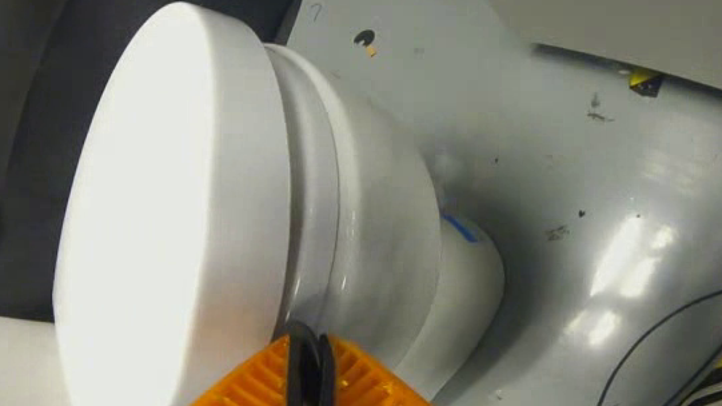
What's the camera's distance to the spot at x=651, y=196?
Estimated at 15.3 in.

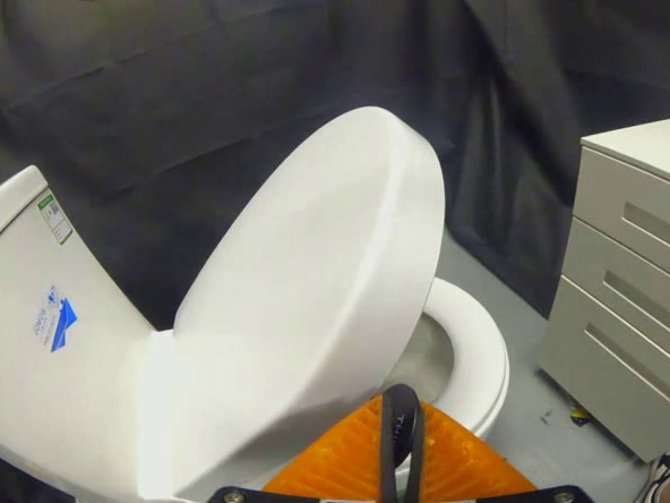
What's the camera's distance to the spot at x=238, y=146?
Estimated at 35.2 in.

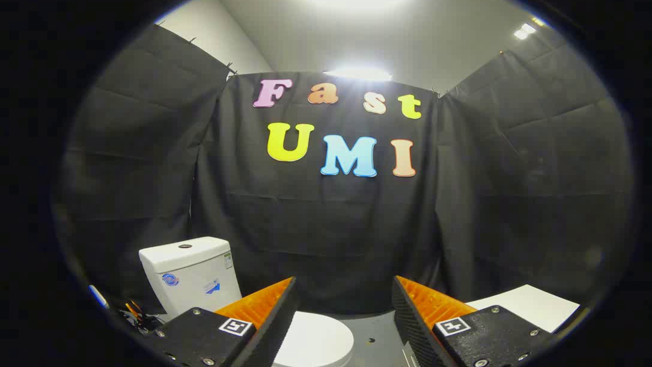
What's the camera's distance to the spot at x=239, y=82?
Estimated at 52.8 in.

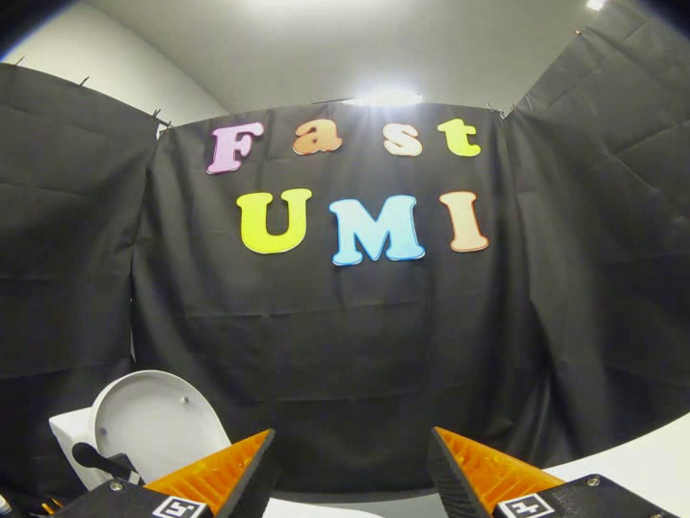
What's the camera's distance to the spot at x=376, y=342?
Estimated at 41.1 in.

